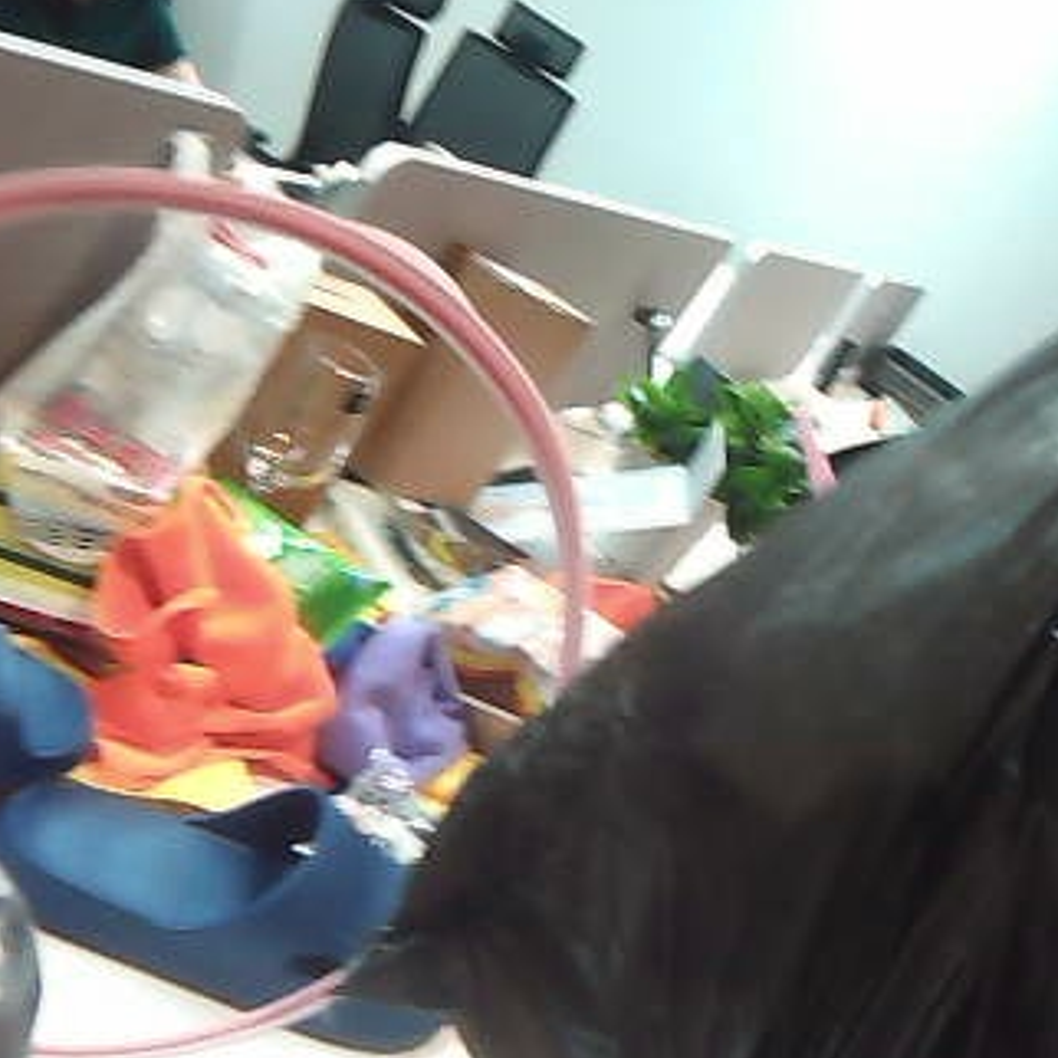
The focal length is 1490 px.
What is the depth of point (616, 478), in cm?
160.5
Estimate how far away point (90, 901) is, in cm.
75.1
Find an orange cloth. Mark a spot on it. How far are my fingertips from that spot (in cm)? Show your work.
Where the fingertips would meet: pixel (585, 950), depth: about 9.5 cm
Orange cloth: pixel (225, 678), depth: about 92.9 cm
Forward = object depth - fingertip depth = 92.9 - 9.5 = 83.4 cm
Right of the fingertips: about -30.5 cm
Down from the fingertips: about 16.5 cm
Straight-line distance = sqrt(forward^2 + right^2 + down^2) = sqrt(83.4^2 + (-30.5)^2 + 16.5^2) = 90.3 cm
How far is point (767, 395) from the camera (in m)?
1.735
